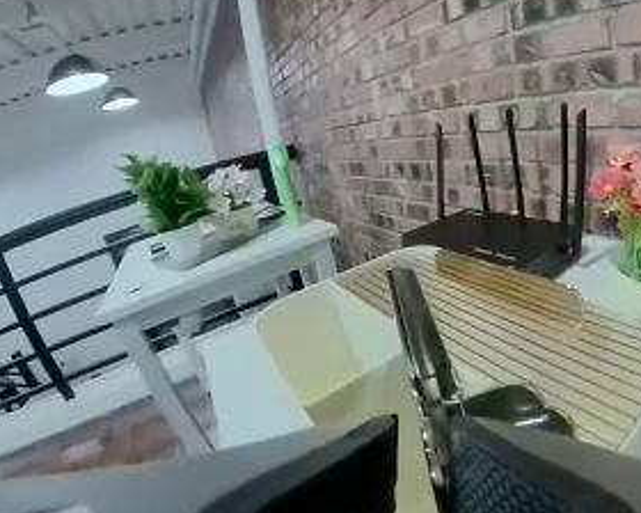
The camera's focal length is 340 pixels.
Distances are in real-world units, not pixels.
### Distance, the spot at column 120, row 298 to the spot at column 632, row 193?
~0.916 m

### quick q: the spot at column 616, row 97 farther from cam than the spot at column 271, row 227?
no

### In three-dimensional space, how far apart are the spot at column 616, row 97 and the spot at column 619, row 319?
~0.447 m

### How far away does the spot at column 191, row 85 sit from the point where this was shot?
~4.618 m

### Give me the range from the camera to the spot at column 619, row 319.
~0.116 m

